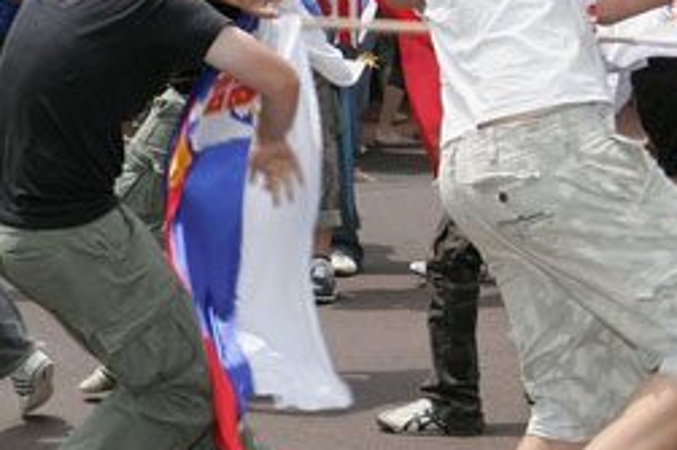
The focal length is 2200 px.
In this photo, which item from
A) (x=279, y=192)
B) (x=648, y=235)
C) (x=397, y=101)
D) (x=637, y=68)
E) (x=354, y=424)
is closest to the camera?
(x=648, y=235)

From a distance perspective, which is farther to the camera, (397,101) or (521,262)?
(397,101)

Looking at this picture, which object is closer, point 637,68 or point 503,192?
point 503,192

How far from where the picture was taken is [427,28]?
187 inches

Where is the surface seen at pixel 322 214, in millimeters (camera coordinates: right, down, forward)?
(-70, -47, 9580)

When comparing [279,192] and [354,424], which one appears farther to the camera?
[354,424]

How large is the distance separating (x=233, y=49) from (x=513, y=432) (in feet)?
7.31

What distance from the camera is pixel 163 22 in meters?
5.51

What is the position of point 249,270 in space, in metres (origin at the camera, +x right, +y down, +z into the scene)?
(-0.22, 0.11, 5.41)

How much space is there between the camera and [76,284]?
5746mm

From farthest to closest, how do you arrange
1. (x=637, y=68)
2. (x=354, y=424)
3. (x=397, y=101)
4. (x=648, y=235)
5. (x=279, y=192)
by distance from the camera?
(x=397, y=101) → (x=637, y=68) → (x=354, y=424) → (x=279, y=192) → (x=648, y=235)

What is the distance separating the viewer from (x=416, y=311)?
9292mm

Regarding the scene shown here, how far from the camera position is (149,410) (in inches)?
226

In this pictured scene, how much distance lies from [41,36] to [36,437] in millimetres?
1914

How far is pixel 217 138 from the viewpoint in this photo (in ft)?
18.6

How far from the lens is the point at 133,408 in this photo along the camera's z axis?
18.8 feet

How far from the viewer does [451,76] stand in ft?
14.5

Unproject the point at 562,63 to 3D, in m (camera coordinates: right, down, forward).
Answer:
(0.44, -0.32, 4.28)

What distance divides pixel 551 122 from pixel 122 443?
1910mm

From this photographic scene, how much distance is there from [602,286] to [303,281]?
49.5 inches

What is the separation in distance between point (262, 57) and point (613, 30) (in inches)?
109

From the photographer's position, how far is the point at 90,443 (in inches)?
224

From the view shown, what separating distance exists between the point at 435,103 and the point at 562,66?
9.34ft
